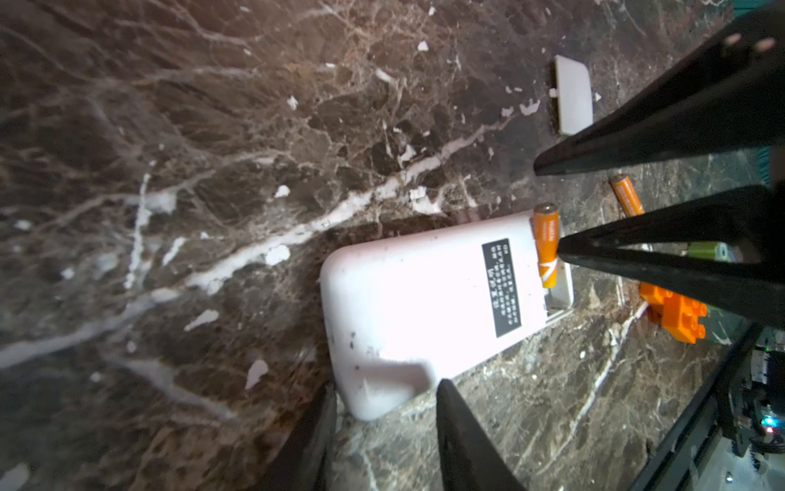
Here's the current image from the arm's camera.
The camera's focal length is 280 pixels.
my fingertips and the small white plastic cover near (573, 84): how far apart?
1: 38.8 cm
2: 21.2 cm
Answer:
2
